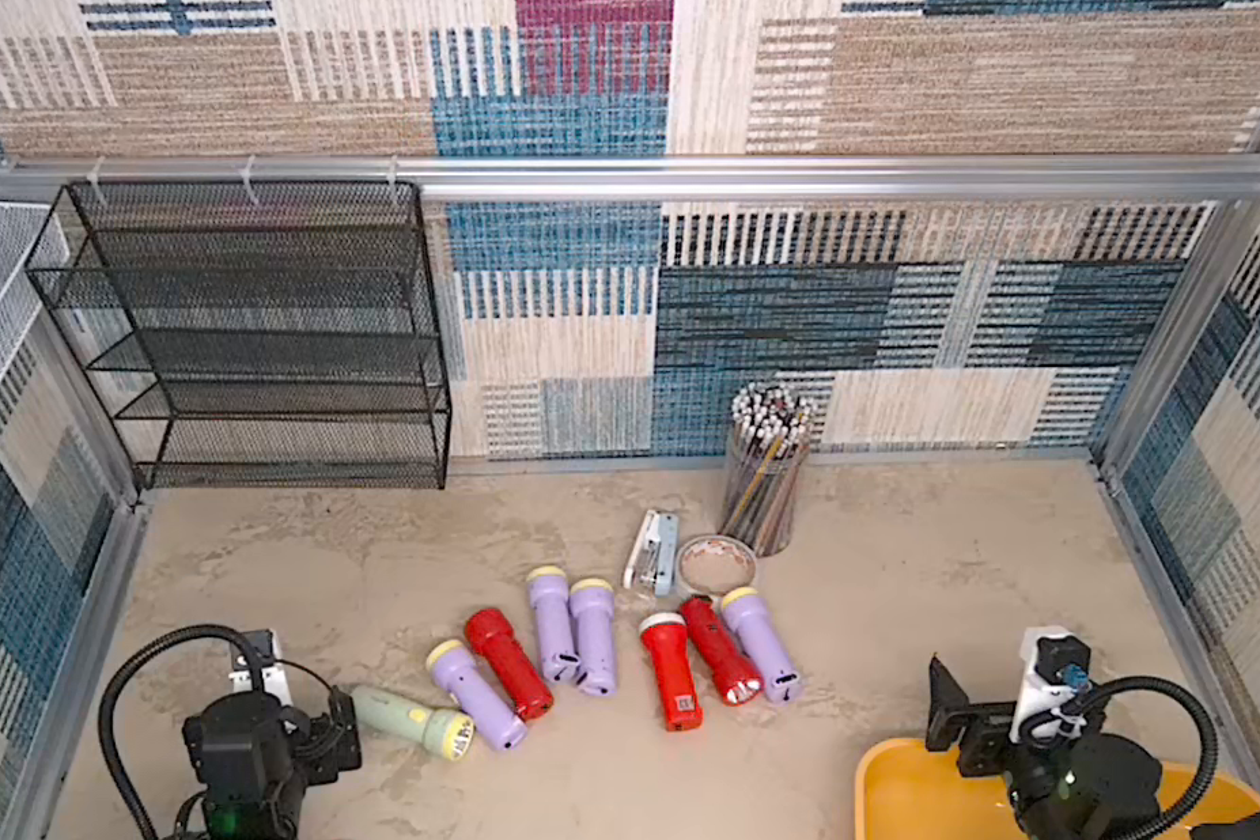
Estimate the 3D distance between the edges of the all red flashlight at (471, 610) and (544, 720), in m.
0.140
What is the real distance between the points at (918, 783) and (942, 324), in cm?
50.8
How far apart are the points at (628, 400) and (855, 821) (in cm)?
56.0
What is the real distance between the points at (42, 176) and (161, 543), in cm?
41.0
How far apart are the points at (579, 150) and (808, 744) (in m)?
0.602
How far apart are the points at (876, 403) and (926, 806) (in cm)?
48.5
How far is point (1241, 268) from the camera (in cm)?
102.2
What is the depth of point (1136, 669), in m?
1.046
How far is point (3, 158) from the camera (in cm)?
93.6
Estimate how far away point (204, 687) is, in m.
1.042
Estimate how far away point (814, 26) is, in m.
0.872
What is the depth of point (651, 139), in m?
0.956
